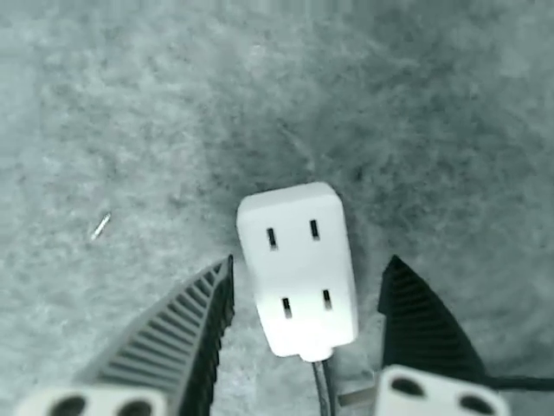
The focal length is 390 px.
Operator: How far away does the surface at x=293, y=333 sit from the point where this was shot? Answer in a sentence.
Robot: In camera coordinates, the surface at x=293, y=333 has a depth of 12.1 centimetres.
Operator: Could you estimate how far the white outlet block @ x=299, y=261 is from the camera? Answer in a sentence.
Robot: The depth of the white outlet block @ x=299, y=261 is 11.3 centimetres.
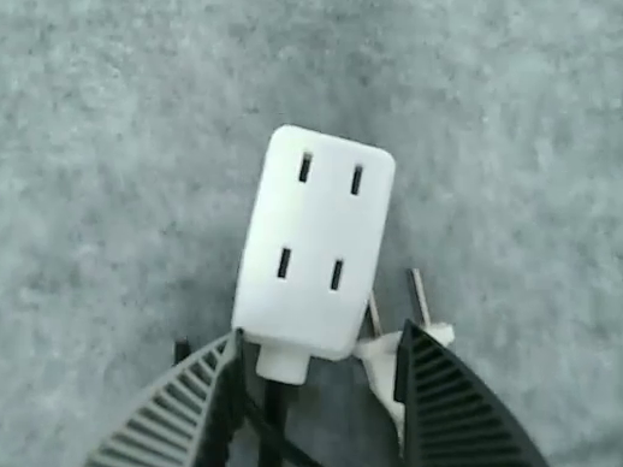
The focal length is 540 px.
Operator: How far away does the white two-socket outlet block @ x=314, y=243 sit from the point where this was shot? Answer in a sentence.
Robot: In camera coordinates, the white two-socket outlet block @ x=314, y=243 has a depth of 12.3 centimetres.
Operator: Could you estimate how far the surface at x=397, y=289 is from the camera? Answer in a sentence.
Robot: The depth of the surface at x=397, y=289 is 14.4 centimetres.
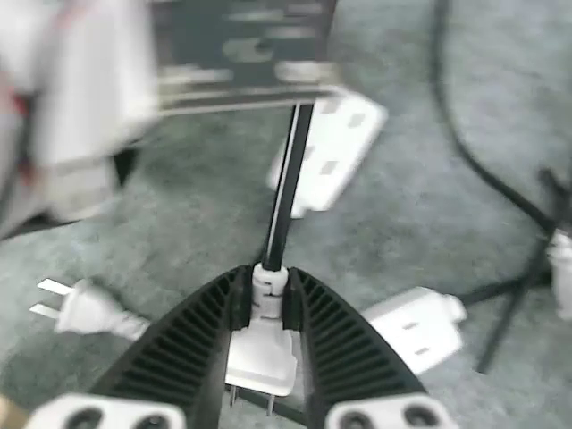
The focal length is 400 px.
Operator: How far away does the surface at x=180, y=12 sit from the point where this was shot? Answer in a sentence.
Robot: In camera coordinates, the surface at x=180, y=12 has a depth of 7.4 centimetres.
Operator: Could you estimate how far the surface at x=524, y=245 is from the camera? Answer in a sentence.
Robot: The depth of the surface at x=524, y=245 is 18.5 centimetres.
